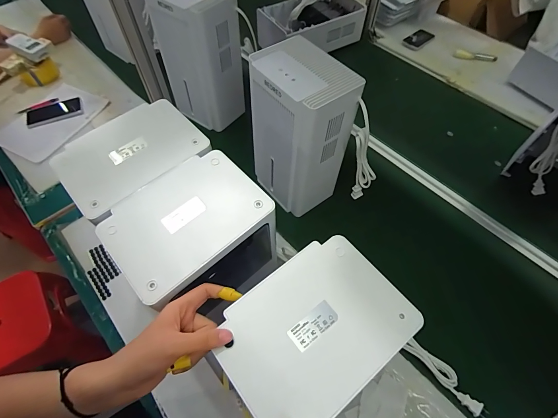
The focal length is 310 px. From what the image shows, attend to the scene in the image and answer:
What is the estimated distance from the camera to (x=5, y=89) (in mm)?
1058

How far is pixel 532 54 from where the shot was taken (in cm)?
104.9

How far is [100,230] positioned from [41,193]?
60.6 centimetres

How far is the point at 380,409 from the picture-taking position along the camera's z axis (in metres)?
0.577

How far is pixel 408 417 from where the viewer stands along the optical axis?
57.2cm

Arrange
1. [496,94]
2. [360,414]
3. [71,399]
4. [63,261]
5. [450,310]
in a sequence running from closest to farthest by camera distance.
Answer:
[71,399] → [360,414] → [63,261] → [450,310] → [496,94]

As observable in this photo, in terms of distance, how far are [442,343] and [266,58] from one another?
811 mm

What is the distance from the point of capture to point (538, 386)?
644 mm

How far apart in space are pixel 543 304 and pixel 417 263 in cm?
29.0

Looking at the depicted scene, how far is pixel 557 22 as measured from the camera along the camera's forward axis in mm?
1177

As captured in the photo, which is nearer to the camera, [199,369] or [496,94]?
[199,369]

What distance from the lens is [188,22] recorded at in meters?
0.708

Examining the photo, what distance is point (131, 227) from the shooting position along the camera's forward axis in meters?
0.387

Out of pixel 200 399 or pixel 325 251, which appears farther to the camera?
pixel 200 399

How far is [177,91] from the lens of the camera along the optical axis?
87.2 centimetres

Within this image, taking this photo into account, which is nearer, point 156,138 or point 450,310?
point 156,138

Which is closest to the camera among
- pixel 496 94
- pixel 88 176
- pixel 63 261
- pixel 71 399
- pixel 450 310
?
pixel 71 399

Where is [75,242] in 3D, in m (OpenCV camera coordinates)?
(-0.494, 0.081, 0.755)

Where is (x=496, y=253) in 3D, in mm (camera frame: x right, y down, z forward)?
(564, 115, 804)

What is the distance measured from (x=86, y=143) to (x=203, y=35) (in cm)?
44.5

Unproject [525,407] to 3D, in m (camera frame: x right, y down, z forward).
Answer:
(0.500, 0.402, 0.629)

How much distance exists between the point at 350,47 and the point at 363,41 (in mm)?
61

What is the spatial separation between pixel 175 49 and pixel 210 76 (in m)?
0.110
